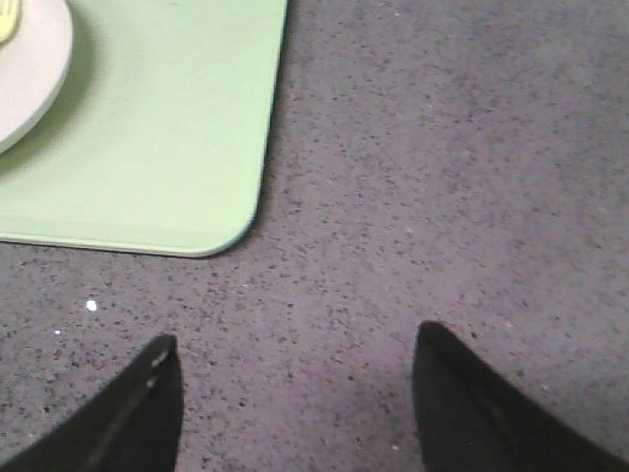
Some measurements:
estimated depth of the spot at (x=593, y=361): 0.31 metres
d(the spot at (x=55, y=122), the spot at (x=593, y=361)): 0.34 metres
camera depth of the spot at (x=55, y=122): 0.37 metres
the spot at (x=385, y=253) to the spot at (x=576, y=400) dist: 0.12 metres
the spot at (x=610, y=84) → the spot at (x=242, y=341) length: 0.28 metres
the spot at (x=576, y=400) depth from viewpoint: 0.30 metres
the spot at (x=610, y=84) depth: 0.39 metres
